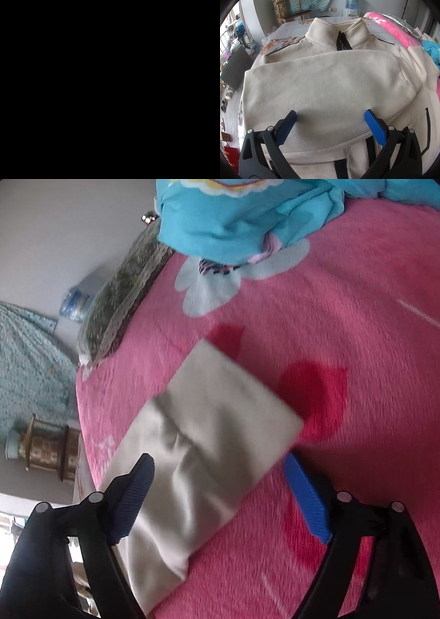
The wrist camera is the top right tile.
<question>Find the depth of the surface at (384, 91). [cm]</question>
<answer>12.4 cm</answer>
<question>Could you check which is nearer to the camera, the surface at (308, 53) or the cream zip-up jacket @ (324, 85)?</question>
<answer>The cream zip-up jacket @ (324, 85)</answer>
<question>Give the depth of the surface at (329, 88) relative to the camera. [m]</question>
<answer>0.128 m</answer>
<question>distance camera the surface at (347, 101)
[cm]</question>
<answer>11.9 cm</answer>
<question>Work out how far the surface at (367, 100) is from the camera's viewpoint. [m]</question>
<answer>0.117 m</answer>
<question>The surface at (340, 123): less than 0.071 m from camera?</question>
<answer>No</answer>
